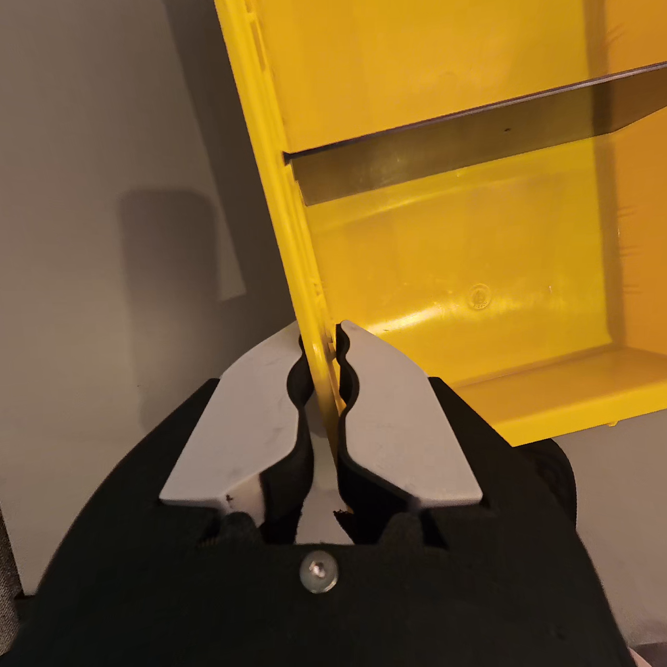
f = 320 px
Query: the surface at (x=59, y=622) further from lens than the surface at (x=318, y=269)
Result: no
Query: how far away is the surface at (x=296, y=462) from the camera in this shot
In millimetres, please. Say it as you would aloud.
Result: seventy millimetres
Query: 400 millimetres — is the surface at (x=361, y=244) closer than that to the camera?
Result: yes
